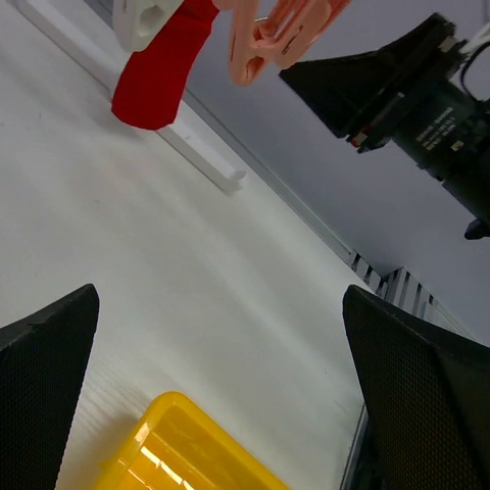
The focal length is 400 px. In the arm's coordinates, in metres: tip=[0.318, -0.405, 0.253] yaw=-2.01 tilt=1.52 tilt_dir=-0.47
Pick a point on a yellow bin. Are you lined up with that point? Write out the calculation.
Yellow bin: at (177, 449)
Going straight down, the gripper lands at: (71, 422)
Gap right in the image ≈ 0.089 m
Gap up in the image ≈ -0.012 m
Image right, in the arm's axes = (cos(yaw), sin(yaw)) = (cos(-2.01), sin(-2.01)) = (-0.425, -0.905)
Image up, in the arm's axes = (-sin(yaw), cos(yaw)) = (0.905, -0.425)
Move = gap right * image right + gap up * image up = 0.089 * (-0.425, -0.905) + (-0.012) * (0.905, -0.425) = (-0.049, -0.075) m
Goal = tip + move = (0.318, -0.405) + (-0.049, -0.075) = (0.269, -0.480) m
Distance to move = sqrt((-0.049)^2 + (-0.075)^2) = 0.090 m
Lined up (within 0.02 m)? 0.090 >= 0.02, so no
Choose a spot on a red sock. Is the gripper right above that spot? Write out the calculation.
Red sock: at (149, 91)
Going straight down, the gripper lands at: (71, 422)
Gap right in the image ≈ -0.006 m, after correcting for the viewing angle (in raw pixels, the point is right of the landing spot)
Gap up in the image ≈ 0.326 m
Image right, in the arm's axes = (cos(yaw), sin(yaw)) = (cos(-2.01), sin(-2.01)) = (-0.425, -0.905)
Image up, in the arm's axes = (-sin(yaw), cos(yaw)) = (0.905, -0.425)
Move = gap right * image right + gap up * image up = -0.006 * (-0.425, -0.905) + 0.326 * (0.905, -0.425) = (0.298, -0.133) m
Goal = tip + move = (0.318, -0.405) + (0.298, -0.133) = (0.616, -0.538) m
Distance to move = sqrt(0.298^2 + (-0.133)^2) = 0.326 m
Lined up (within 0.02 m)? 0.326 >= 0.02, so no
